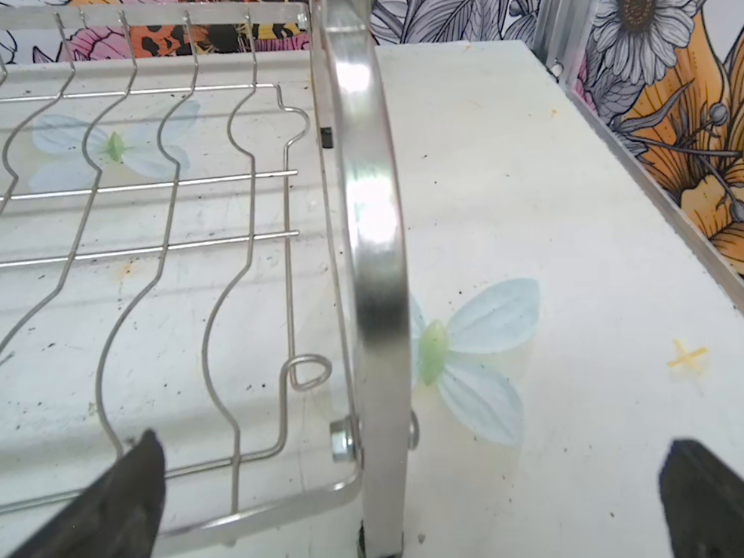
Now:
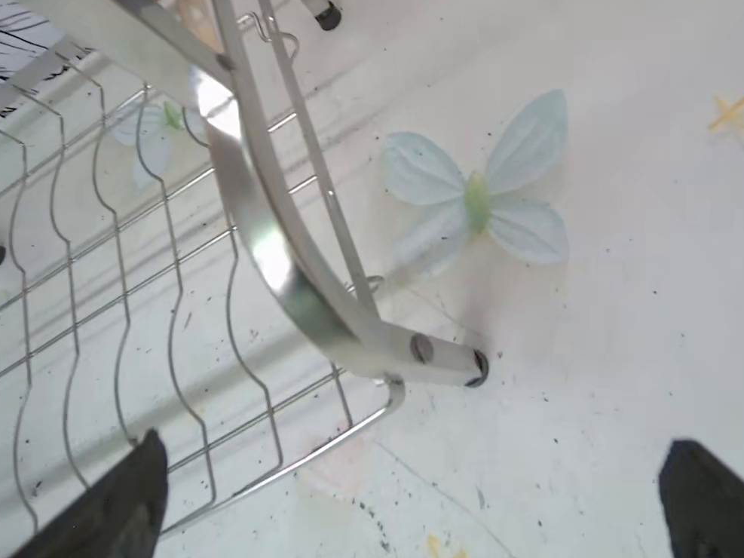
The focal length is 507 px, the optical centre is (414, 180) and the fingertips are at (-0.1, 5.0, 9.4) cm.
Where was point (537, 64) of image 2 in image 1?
[517, 254]
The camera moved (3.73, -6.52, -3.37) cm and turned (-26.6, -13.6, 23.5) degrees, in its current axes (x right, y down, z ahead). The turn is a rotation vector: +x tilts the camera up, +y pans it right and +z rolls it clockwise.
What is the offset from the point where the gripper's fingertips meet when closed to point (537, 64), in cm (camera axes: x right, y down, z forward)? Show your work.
In image 1: (517, 254)
Lens distortion: small, but non-square pixels can throw off triangulation
Depth: about 27.7 cm
Right of the camera: about 6.7 cm
Down from the camera: about -6.0 cm
Offset = (right, down, depth) - fingertips = (6.7, -6.0, 27.7) - (-0.1, 5.0, 9.4) = (6.8, -11.0, 18.3) cm
Would closing now pinch that exact spot? no
